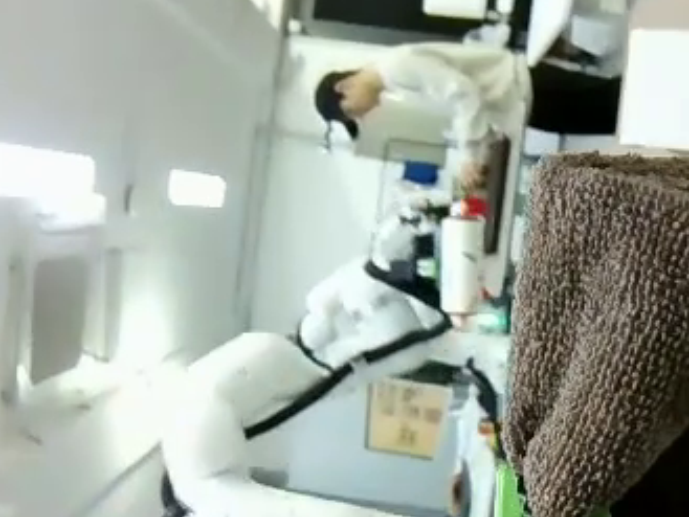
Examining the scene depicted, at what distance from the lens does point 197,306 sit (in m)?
4.793

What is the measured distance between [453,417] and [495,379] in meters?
0.854

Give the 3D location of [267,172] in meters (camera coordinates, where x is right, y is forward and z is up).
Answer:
(-0.600, 5.841, 0.661)

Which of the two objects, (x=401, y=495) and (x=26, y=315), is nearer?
(x=26, y=315)

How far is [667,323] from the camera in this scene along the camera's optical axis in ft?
0.354

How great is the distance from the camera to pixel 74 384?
10.645 feet

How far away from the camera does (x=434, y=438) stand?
313.3 centimetres

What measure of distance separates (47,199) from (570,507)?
3.062 m

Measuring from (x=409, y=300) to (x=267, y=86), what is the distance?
499.8 centimetres

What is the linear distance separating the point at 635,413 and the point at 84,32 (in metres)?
3.275

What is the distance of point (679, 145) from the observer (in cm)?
59.3

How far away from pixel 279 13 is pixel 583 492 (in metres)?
5.827

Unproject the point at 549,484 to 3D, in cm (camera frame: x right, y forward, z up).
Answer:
(3.3, 11.9, -3.7)

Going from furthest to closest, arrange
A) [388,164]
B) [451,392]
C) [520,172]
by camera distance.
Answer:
[388,164], [451,392], [520,172]

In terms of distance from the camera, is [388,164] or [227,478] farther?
[388,164]

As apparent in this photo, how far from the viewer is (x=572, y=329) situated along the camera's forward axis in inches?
4.86

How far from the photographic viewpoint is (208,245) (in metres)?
4.932

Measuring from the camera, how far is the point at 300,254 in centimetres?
584.0

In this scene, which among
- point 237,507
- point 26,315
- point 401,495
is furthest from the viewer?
point 401,495

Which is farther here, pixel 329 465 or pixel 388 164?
pixel 388 164

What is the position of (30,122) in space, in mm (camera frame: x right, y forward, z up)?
(-1196, 2720, 520)

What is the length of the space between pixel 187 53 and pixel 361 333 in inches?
137.39

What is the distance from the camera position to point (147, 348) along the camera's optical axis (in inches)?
159.12
